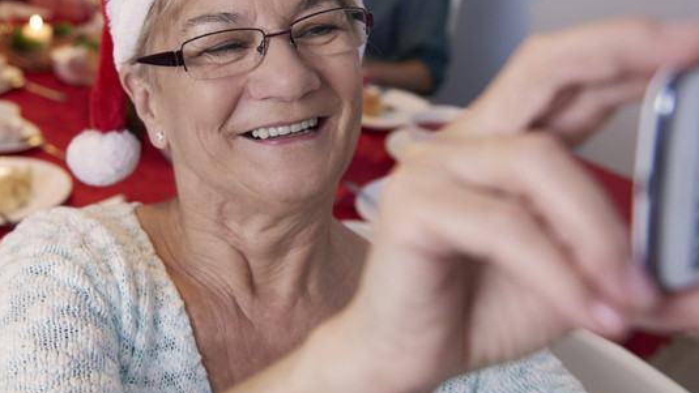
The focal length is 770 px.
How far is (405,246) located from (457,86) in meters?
3.53

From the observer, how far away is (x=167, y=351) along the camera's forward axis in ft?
2.99

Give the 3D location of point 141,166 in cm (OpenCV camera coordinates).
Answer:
(-48, -7, 173)

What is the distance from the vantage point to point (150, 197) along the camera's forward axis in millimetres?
1587

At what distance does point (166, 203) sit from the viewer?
1.13 metres

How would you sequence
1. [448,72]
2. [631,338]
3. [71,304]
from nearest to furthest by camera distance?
[71,304] < [631,338] < [448,72]

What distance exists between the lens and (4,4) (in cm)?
301

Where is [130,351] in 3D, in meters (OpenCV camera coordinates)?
(-0.25, 0.18, 0.87)

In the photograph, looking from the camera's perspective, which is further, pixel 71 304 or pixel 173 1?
pixel 173 1

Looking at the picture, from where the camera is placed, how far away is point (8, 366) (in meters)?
0.67

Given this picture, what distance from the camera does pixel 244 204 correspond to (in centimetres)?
98

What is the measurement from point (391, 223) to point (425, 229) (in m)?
0.02

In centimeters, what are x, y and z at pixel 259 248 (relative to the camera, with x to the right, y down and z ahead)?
(-12, 7, 103)

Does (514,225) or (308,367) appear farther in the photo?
(308,367)

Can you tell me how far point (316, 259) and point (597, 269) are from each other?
71 cm

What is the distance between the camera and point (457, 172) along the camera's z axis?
1.46 feet

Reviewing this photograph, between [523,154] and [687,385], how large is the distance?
268cm

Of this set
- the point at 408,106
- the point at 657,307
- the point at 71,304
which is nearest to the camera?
the point at 657,307

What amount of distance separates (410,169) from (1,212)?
4.20 feet

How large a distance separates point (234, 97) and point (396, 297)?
1.73 ft

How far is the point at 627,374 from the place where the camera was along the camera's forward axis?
113 cm

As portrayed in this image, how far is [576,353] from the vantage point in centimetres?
119

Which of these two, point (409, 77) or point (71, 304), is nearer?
point (71, 304)
